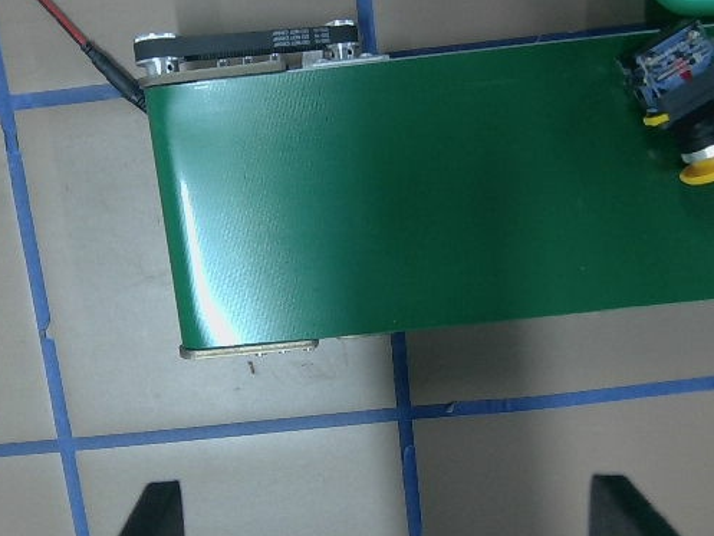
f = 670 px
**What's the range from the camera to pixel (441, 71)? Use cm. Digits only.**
35.4

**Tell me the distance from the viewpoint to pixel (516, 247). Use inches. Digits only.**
14.7

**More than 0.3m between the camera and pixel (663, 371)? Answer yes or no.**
yes

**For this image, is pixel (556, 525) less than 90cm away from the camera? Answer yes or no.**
yes

